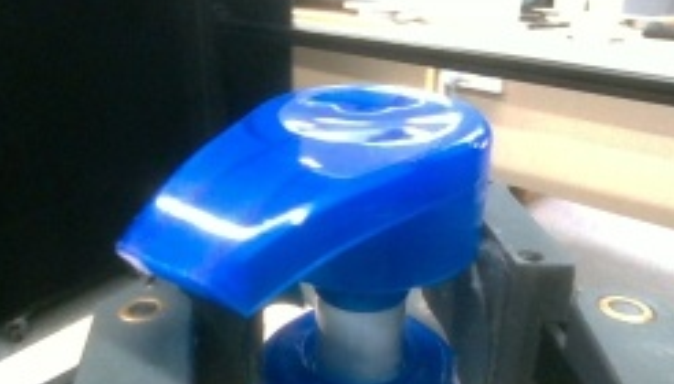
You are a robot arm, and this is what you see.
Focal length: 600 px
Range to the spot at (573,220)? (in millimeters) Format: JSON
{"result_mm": 2246}
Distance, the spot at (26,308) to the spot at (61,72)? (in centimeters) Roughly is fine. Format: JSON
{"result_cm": 59}
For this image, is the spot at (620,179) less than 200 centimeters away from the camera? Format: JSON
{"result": true}
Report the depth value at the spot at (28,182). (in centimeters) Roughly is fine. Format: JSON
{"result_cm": 132}
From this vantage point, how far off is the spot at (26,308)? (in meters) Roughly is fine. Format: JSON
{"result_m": 1.42}
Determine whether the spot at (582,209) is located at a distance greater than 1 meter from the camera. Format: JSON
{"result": true}
